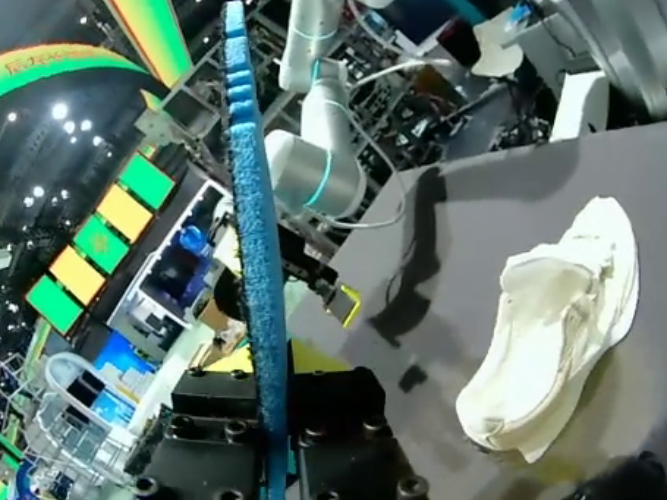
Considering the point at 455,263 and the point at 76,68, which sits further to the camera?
the point at 76,68

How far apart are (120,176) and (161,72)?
2681 mm

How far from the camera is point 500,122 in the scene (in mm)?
1947

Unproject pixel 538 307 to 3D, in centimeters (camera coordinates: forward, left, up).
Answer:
(25.6, -20.5, -5.9)

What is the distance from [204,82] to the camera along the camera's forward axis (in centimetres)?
199.5

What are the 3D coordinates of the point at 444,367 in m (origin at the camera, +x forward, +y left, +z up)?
(0.392, -0.158, -0.163)

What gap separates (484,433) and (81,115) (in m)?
6.48

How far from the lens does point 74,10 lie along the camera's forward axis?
7.721ft

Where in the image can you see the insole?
[252,245]

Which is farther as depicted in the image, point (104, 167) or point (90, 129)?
point (104, 167)

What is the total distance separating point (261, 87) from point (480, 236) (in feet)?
7.93

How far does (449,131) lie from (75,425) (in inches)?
282.86

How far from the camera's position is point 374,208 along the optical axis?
1.01m

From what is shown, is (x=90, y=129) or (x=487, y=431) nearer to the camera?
(x=487, y=431)

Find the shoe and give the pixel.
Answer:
(553,318)

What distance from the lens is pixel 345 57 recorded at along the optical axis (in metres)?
2.46

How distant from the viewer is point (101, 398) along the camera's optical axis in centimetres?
429.2

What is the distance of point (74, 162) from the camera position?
14.688ft

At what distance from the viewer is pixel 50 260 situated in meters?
5.00
